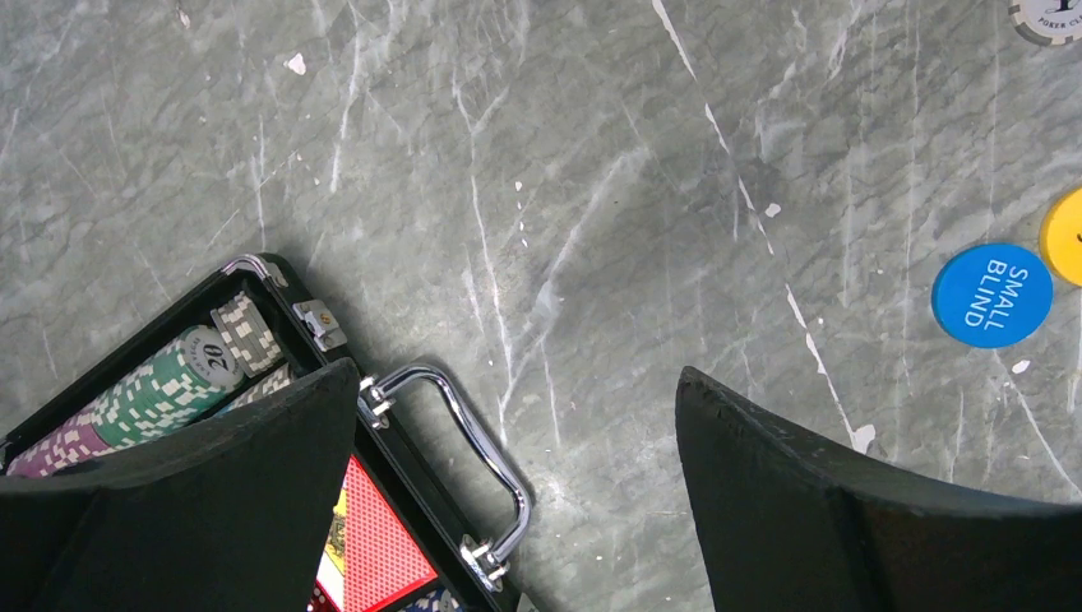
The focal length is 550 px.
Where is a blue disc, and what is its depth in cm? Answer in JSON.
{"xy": [993, 283], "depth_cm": 25.8}
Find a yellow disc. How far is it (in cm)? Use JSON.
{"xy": [1068, 267], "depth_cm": 25.3}
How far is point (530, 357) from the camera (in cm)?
29.7
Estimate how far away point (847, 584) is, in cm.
6.5
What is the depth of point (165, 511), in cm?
7.1
